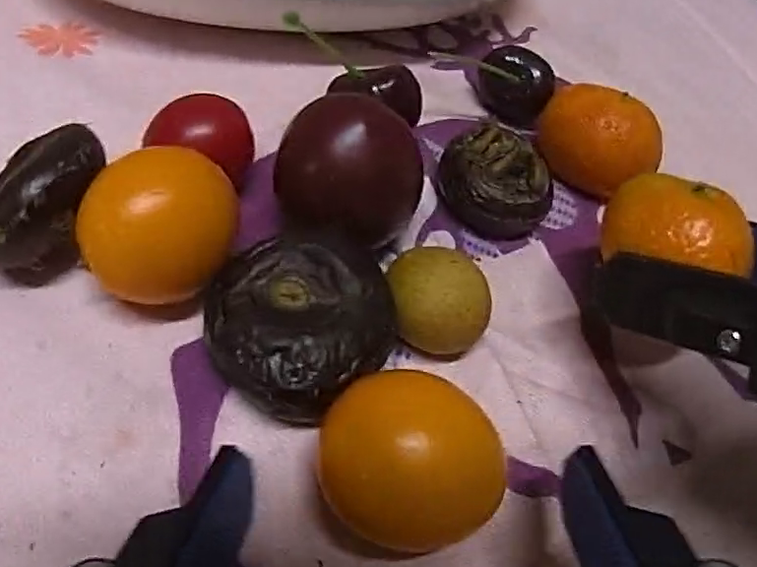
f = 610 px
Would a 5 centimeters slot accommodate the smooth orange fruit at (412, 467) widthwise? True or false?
true
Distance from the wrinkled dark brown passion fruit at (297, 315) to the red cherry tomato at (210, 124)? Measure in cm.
Around 6 centimeters.
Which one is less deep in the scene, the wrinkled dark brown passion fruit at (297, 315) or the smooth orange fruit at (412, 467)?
Should be the smooth orange fruit.
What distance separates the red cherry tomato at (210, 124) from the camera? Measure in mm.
It's about 148 millimeters away.
